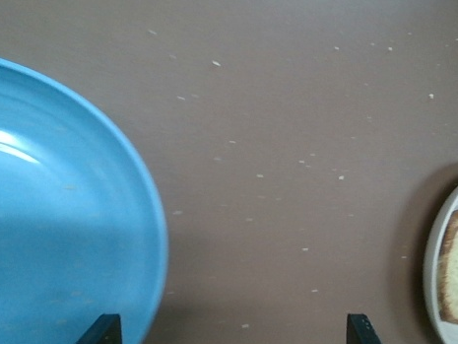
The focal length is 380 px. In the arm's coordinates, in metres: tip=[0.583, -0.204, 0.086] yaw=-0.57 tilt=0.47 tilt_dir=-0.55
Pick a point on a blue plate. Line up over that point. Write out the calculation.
Blue plate: at (29, 234)
Going straight down, the gripper lands at: (179, 265)
Offset right in the picture ~ -0.082 m
Offset up in the picture ~ 0.032 m
Picture right, in the arm's axes = (cos(yaw), sin(yaw)) = (cos(-0.57), sin(-0.57)) = (0.842, -0.540)
Picture up, in the arm's axes = (-sin(yaw), cos(yaw)) = (0.540, 0.842)
Move = offset right * picture right + offset up * picture up = -0.082 * (0.842, -0.540) + 0.032 * (0.540, 0.842) = (-0.052, 0.071) m
New position = tip + move = (0.583, -0.204) + (-0.052, 0.071) = (0.531, -0.133) m
Distance to move = sqrt((-0.052)**2 + 0.071**2) = 0.088 m
Lined up already (within 0.02 m)? 0.088 >= 0.02, so no
